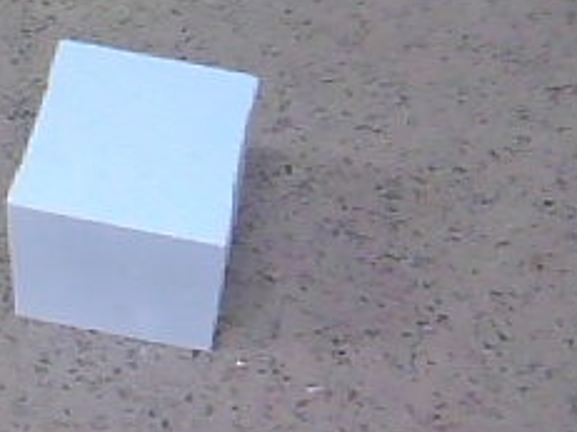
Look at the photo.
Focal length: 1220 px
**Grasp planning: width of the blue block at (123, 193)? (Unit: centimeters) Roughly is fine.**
I'd put it at 6 centimeters.

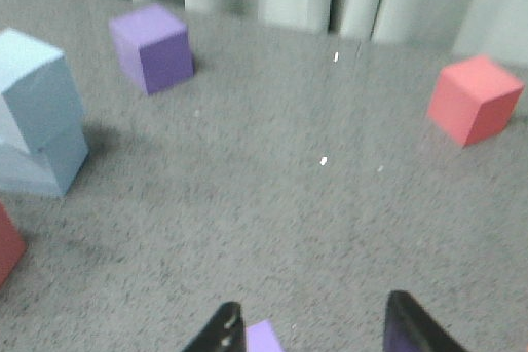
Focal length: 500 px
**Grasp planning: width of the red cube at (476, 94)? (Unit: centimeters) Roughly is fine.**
I'd put it at 9 centimeters.

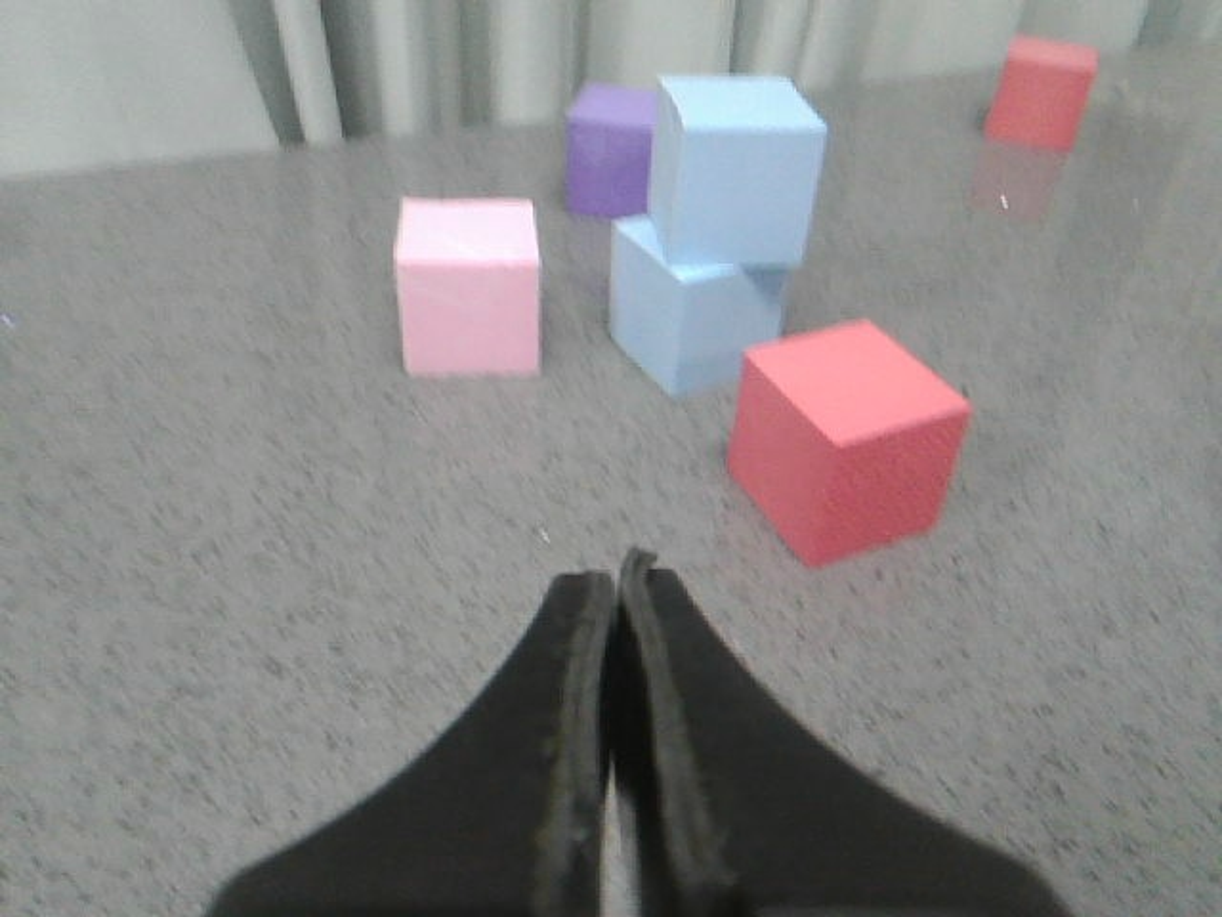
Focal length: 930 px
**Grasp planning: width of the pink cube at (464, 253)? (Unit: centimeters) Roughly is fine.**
I'd put it at 6 centimeters.

